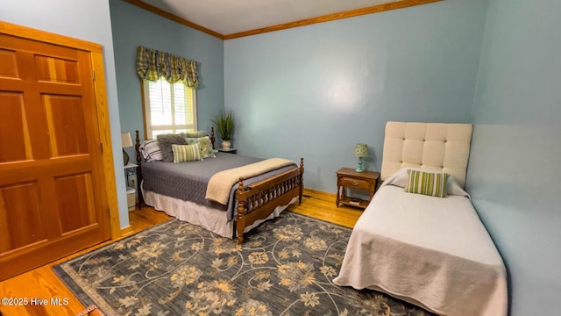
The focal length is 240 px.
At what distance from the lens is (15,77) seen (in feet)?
6.05

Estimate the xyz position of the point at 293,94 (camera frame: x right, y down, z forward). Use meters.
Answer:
(0.23, -1.13, 4.21)

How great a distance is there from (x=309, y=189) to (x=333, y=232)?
1.49 metres

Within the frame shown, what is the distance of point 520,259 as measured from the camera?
4.41 ft

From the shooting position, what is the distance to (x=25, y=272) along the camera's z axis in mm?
2010

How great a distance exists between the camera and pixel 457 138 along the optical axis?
2912 mm

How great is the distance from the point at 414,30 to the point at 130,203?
14.8 ft

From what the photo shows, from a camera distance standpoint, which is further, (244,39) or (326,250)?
(244,39)

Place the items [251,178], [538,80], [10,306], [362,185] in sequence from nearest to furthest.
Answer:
[538,80] → [10,306] → [251,178] → [362,185]

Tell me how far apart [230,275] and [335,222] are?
1.58m

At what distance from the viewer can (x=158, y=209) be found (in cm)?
336

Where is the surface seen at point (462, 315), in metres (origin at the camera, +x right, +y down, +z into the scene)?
(1.18, 1.02, 1.54)

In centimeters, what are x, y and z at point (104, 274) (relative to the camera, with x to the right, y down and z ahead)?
(-150, 99, 202)

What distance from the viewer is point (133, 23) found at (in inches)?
130

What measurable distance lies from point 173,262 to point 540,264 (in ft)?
8.26

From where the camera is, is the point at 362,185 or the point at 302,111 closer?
the point at 362,185

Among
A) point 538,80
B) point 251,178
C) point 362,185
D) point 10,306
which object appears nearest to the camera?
point 538,80

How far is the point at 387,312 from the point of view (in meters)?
1.69

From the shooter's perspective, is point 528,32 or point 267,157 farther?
point 267,157

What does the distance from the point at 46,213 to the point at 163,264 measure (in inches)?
43.9

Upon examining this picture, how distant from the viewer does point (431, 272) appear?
1.61 m

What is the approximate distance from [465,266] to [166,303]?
2055 millimetres

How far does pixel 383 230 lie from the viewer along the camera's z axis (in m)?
1.79
